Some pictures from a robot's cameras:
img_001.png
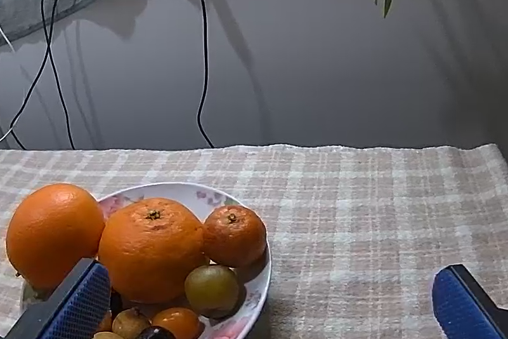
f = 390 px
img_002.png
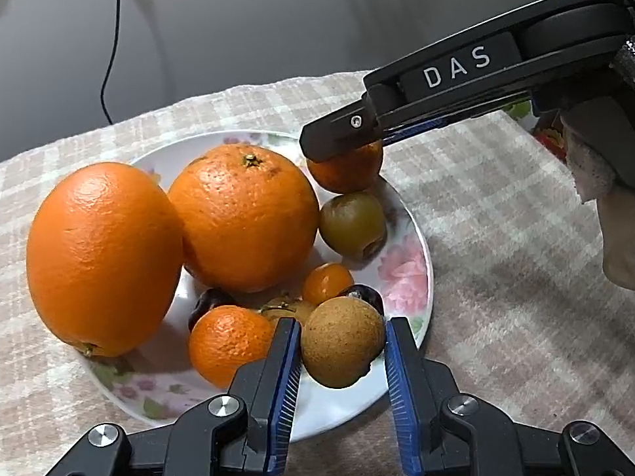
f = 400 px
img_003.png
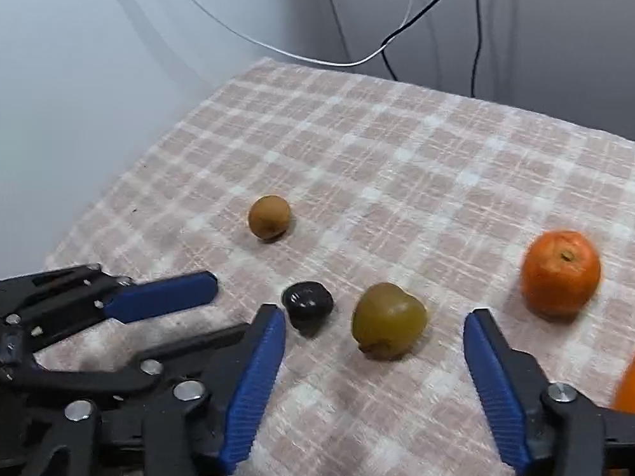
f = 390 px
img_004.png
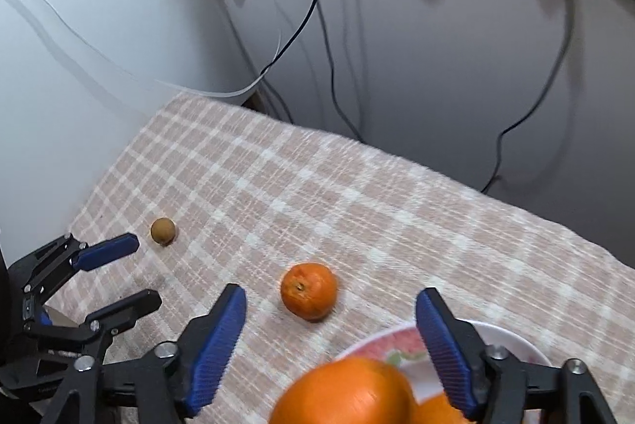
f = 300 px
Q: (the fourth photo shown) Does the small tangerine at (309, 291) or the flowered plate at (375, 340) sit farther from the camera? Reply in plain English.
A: Probably the small tangerine.
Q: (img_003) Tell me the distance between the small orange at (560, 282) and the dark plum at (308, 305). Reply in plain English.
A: Around 11 cm, point to point.
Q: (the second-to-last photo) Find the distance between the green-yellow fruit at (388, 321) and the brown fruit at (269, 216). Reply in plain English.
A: Around 10 cm.
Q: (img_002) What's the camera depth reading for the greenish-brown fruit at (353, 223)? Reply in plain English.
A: I'd estimate 19 cm.
